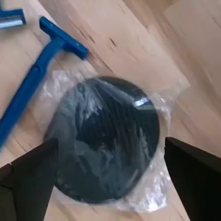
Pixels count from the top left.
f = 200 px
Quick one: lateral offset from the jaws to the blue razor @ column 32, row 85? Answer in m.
left 0.058
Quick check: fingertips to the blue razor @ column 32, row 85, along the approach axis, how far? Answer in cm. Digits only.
4.7
